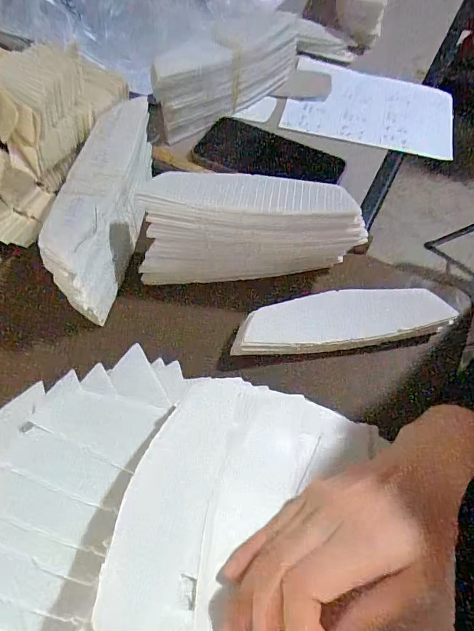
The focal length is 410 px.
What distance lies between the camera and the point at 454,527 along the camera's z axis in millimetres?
247

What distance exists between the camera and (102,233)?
0.35m

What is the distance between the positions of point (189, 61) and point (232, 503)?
667 millimetres

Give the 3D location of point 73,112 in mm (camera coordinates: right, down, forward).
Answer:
(-155, -193, 392)

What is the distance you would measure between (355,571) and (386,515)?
3.4 cm

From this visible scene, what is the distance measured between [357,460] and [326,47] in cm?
57.2

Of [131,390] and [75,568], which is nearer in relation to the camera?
[75,568]

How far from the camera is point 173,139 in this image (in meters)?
0.48

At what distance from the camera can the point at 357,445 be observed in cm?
30.1

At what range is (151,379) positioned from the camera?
13.00 inches

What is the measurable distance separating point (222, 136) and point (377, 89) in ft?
0.82

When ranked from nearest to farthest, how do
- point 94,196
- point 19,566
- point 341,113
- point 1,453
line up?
point 19,566
point 1,453
point 94,196
point 341,113

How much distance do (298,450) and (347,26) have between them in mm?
600

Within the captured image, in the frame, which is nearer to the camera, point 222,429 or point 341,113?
point 222,429

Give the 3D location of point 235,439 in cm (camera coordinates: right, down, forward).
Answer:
(-0.1, 8.9, 29.4)

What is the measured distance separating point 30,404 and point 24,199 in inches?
7.86

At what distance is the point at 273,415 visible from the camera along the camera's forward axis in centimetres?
31.0

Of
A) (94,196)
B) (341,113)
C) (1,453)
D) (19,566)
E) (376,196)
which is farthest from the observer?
(341,113)

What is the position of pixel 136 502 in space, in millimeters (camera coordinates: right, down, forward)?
(-62, 114, 253)

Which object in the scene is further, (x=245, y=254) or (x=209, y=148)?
(x=209, y=148)

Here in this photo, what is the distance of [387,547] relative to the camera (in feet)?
0.68

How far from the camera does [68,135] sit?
395 mm

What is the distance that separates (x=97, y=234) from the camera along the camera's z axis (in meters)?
0.35
